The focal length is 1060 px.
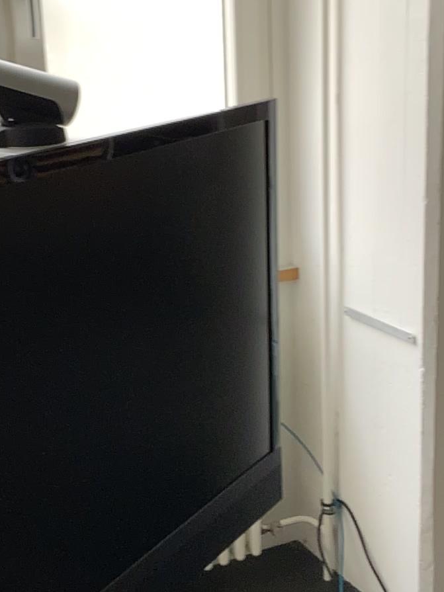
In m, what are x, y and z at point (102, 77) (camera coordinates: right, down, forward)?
(-0.35, -0.63, 3.03)

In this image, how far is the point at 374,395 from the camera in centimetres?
254

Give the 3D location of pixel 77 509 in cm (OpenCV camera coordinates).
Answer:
(-22, 33, 164)

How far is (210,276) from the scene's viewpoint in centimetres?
190

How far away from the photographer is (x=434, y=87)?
7.06 feet

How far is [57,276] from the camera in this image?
4.99 feet

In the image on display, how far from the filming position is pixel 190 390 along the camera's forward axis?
6.22ft

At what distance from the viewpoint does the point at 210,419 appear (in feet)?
6.46

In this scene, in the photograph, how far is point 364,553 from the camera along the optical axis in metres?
2.70

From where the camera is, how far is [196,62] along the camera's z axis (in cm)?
306

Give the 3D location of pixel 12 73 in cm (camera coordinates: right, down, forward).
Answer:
(-29, -31, 146)

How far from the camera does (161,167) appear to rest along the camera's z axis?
1727 mm
